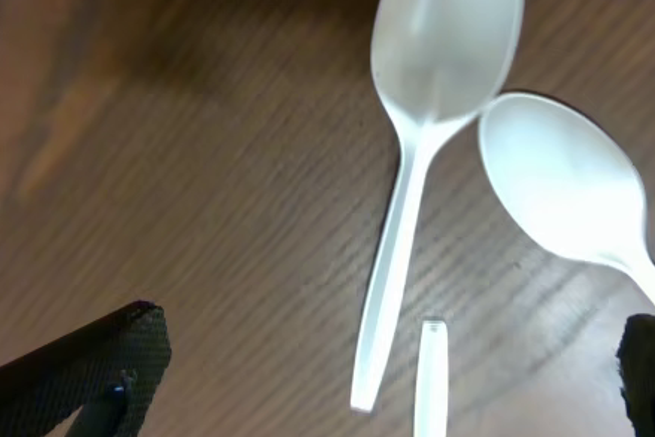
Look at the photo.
Should you shift left or right to be lined up with the white plastic spoon at (561, 172)? Answer in JSON.
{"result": "right"}
In the wrist cam view, is the white plastic spoon at (561, 172) up or down from where the gripper points, and by how much? Use centimeters. Answer in JSON. Use signs: + is down.
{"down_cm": -0.9}
If the hand keeps moving straight where it points, how far until the fingertips are level with the white plastic spoon at (561, 172)? Use centimeters. Answer in JSON.
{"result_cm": 6.2}
